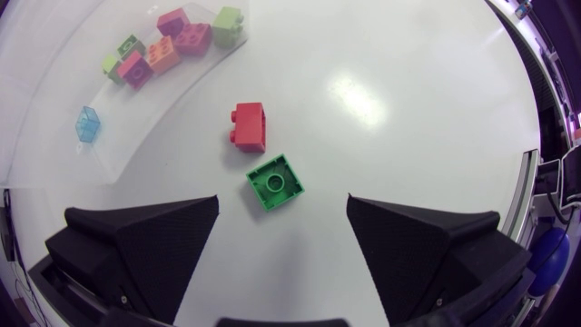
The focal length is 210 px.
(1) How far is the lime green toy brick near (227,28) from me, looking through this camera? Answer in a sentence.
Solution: The lime green toy brick near (227,28) sits 15.9cm from the camera.
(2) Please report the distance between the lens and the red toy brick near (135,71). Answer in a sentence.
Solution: Seen from the camera, the red toy brick near (135,71) lies at a depth of 11.1cm.
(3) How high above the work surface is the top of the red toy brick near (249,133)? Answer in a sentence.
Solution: Measured up from the work surface, the highest point of the red toy brick near (249,133) is at 3.1cm.
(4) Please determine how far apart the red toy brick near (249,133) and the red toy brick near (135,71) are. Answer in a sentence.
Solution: In the real scene, the red toy brick near (249,133) and the red toy brick near (135,71) are separated by 9.7cm, point to point.
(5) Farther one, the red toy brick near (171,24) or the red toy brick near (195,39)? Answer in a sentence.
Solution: Between the red toy brick near (171,24) and the red toy brick near (195,39), the one lying at greater depth is the red toy brick near (195,39).
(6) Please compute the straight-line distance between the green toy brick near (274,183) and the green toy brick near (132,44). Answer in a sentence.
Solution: The green toy brick near (274,183) and the green toy brick near (132,44) sit about 14.1cm from each other.
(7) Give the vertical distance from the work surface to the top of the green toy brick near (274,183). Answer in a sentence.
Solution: The top of the green toy brick near (274,183) is 2.2cm above the work surface.
